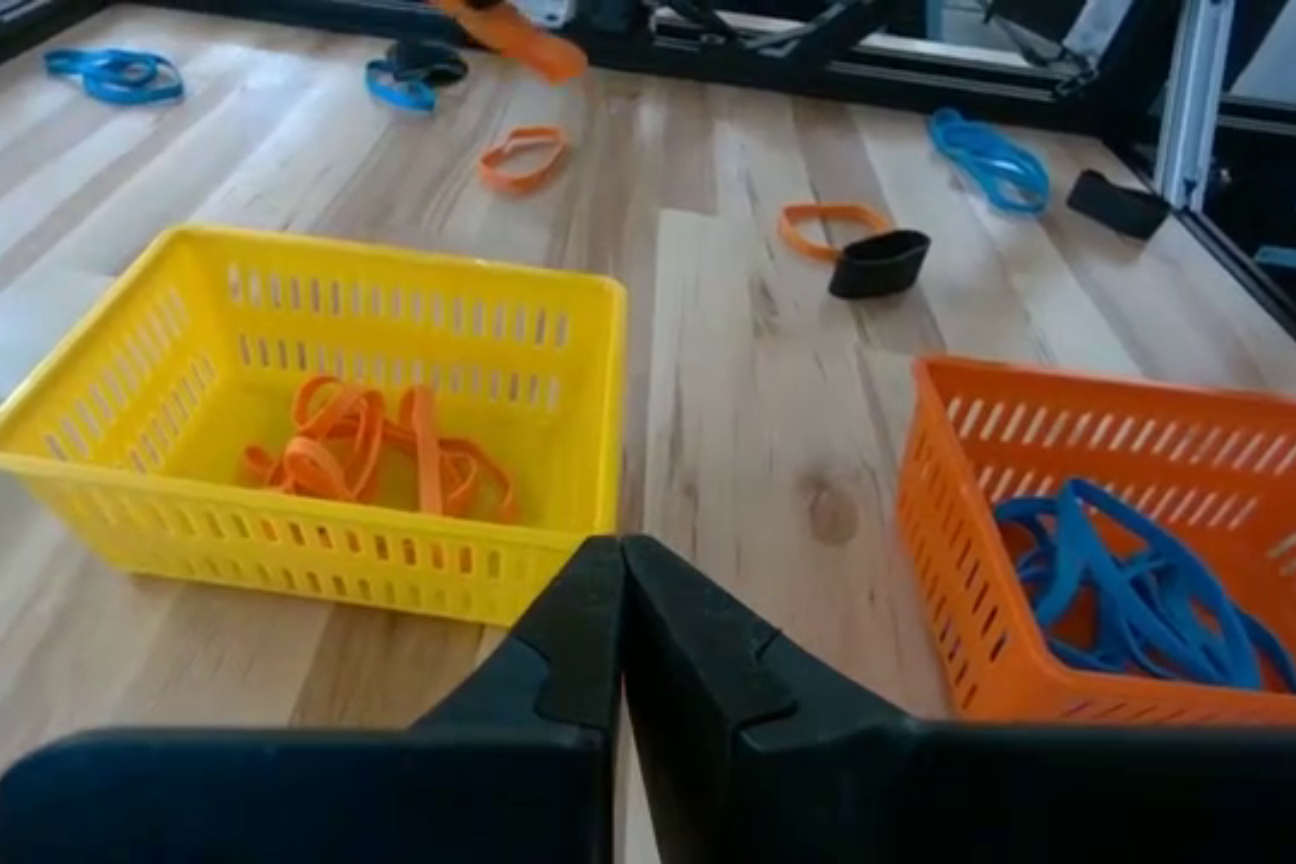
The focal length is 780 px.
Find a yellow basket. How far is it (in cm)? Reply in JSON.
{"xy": [248, 310], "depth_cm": 26.7}
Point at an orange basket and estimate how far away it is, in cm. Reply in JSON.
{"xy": [1203, 454], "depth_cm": 25.1}
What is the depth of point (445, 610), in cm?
21.4
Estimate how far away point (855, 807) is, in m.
0.042
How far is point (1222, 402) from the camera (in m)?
0.240
